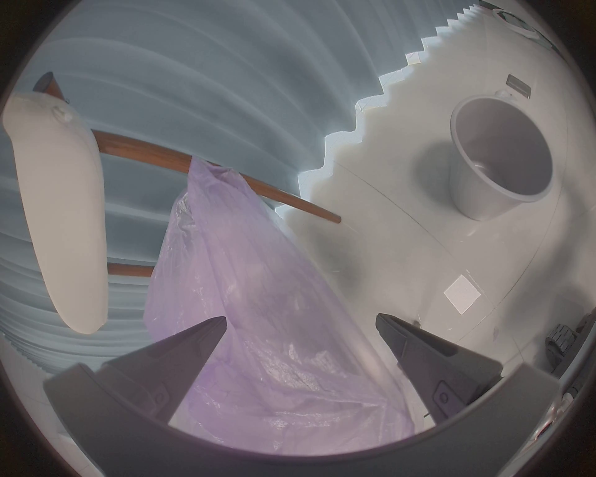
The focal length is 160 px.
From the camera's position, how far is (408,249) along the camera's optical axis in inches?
15.61

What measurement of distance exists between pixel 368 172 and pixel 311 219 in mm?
275

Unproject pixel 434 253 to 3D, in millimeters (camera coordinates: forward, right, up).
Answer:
(350, 365, -39)

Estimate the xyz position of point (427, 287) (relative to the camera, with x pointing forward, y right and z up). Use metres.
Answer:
(0.347, 0.343, -0.128)

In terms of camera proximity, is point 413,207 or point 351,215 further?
point 351,215

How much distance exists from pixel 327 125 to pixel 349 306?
62.1 centimetres

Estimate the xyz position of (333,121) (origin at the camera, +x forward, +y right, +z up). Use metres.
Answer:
(0.476, 0.122, 0.408)

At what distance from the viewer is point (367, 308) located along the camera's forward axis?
440 millimetres

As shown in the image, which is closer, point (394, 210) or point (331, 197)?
point (394, 210)

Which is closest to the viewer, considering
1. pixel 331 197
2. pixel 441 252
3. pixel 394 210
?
pixel 441 252

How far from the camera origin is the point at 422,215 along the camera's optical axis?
385mm

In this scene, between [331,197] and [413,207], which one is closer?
[413,207]

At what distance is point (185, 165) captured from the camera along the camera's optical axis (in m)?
0.163

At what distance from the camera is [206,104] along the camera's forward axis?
0.273m

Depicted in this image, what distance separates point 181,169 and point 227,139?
0.941ft

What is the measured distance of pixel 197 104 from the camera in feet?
0.877

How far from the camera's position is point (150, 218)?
35.1cm

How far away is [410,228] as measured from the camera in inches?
15.86

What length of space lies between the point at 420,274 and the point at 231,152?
2.027ft

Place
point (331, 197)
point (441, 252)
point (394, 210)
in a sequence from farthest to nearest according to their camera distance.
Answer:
1. point (331, 197)
2. point (394, 210)
3. point (441, 252)

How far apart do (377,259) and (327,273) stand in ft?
0.587

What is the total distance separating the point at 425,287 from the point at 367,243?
21.2 cm

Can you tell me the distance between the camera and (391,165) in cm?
45.6
